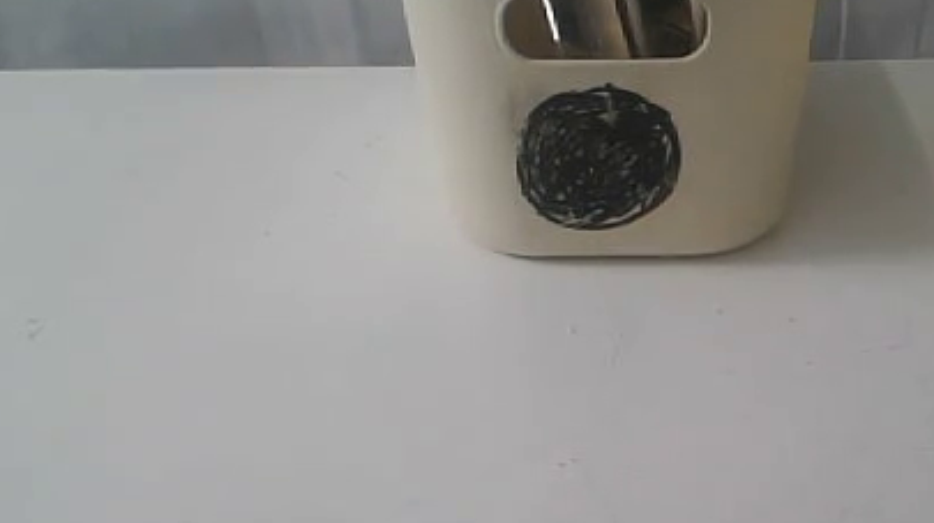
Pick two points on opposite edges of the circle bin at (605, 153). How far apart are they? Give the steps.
Physical span ≈ 15.5 cm
Opposite edges: (423, 82), (806, 82)
Apparent span = 806 − 423 = 383 px
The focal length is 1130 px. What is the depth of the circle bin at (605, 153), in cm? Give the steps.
Distance = focal length × physical span ÷ apparent span = 1130 × 15.5 ÷ 383 = 45.7 cm
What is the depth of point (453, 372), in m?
0.44
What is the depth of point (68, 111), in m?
0.65
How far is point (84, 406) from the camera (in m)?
0.42
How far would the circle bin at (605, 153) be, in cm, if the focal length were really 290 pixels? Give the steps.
Distance = focal length × physical span ÷ apparent span = 290 × 15.5 ÷ 383 = 11.7 cm
